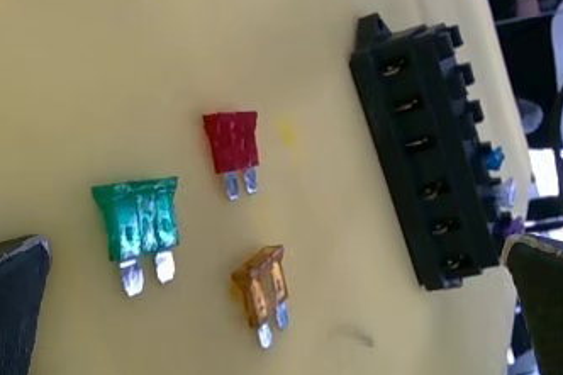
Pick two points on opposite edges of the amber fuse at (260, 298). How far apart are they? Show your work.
Physical size ≈ 2.1 cm
Endpoints: (256, 251), (265, 347)
Size in the image = sqrt((265 - 256)^2 + (347 - 251)^2) = 96 px
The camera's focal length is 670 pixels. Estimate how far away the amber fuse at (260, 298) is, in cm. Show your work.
Distance = focal length * physical size / size in the image = 670 * 2.1 / 96 = 14.7 cm
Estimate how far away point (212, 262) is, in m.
0.137
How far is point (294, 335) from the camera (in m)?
0.161
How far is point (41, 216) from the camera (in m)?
0.100
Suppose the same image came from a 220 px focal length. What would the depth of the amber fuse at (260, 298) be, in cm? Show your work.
Distance = focal length * physical size / size in the image = 220 * 2.1 / 96 = 4.8 cm
